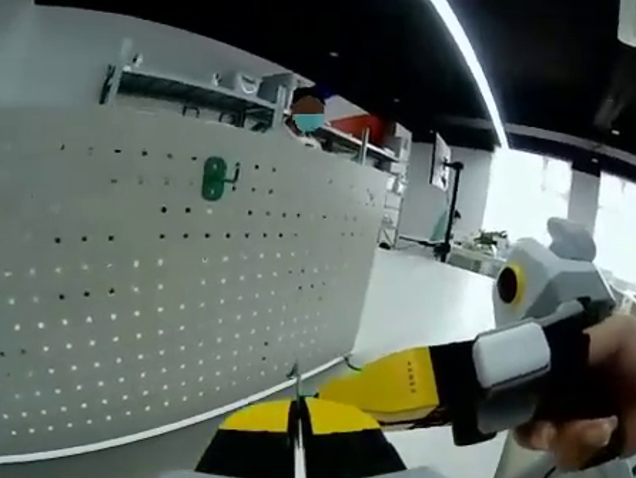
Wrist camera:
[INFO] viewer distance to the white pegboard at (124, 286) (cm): 23.9
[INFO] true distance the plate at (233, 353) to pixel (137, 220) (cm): Plate not visible.
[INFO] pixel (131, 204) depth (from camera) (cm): 23.2
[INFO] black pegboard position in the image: Not found.
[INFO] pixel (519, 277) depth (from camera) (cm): 15.3
